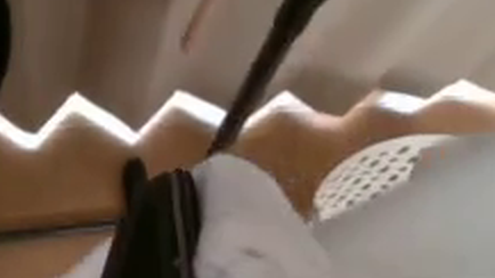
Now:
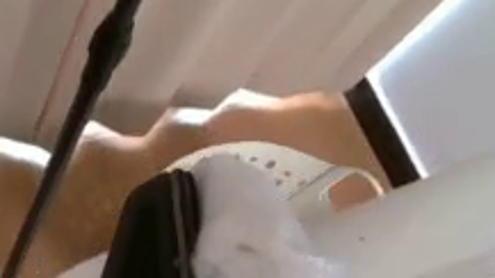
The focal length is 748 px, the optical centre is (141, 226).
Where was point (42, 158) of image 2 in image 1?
[219, 118]
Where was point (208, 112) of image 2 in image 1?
[420, 101]
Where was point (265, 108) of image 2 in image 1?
[489, 105]
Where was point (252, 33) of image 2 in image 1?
[489, 11]
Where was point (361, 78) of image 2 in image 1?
out of view
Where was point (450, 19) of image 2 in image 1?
out of view
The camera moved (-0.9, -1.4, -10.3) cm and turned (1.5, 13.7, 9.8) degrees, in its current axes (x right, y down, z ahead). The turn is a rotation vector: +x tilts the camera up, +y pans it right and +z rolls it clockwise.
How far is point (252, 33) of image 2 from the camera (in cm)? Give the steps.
Match in image 1: (489, 11)
Lens distortion: small
With the camera's turn undone = (489, 11) rotated by (-1.5, -13.7, -9.8) degrees = (253, 9)
Parallax in y = 9 − 33 = -24 px
Pixels from centre = 9 − 226 = -217 px
Depth = (focal length × move down − pixels from centre × move ahead) / parallax = (748 × (-1.4) − (-217) × (-10.3)) / (-24) = (-1047.2 − 2235.1) / (-24) = -3282.3 / (-24) = 136.8 cm
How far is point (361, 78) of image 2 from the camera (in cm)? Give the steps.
Match in image 1: out of view, so can't triangulate
Depth ≈ 178.7 cm
